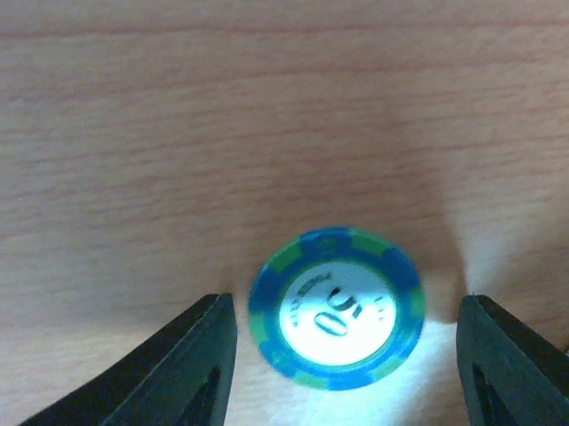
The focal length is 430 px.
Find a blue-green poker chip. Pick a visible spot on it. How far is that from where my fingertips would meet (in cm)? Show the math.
Where the fingertips would meet: at (347, 320), depth ≈ 9.5 cm
Blue-green poker chip: at (337, 300), depth ≈ 9.6 cm
Ahead = object depth - fingertip depth = 9.6 - 9.5 = 0.1 cm
Right of the fingertips ≈ -0.2 cm
Down from the fingertips ≈ -0.4 cm
Straight-line distance = sqrt(ahead^2 + right^2 + down^2) = sqrt(0.1^2 + (-0.2)^2 + (-0.4)^2) = 0.5 cm
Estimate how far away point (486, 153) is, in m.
0.092
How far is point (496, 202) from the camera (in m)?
0.094
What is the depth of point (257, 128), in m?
0.088
